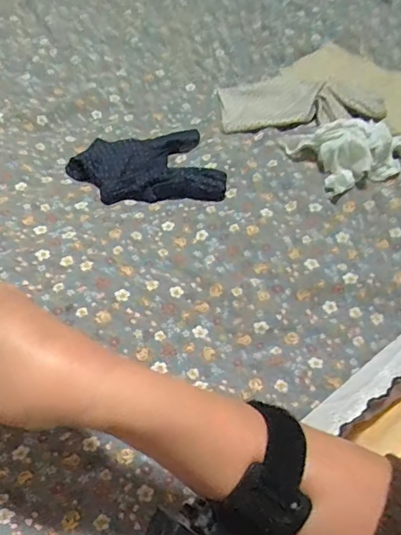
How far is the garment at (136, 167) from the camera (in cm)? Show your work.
Edge pixels: (69, 177), (223, 171)
Physical size: about 16.5 cm
Size in pixels = sqrt((223 - 69)^2 + (177 - 171)^2) = 154 px
Focal length: about 480 px
Distance = focal length * physical size / size in pixels = 480 * 16.5 / 154 = 51.4 cm
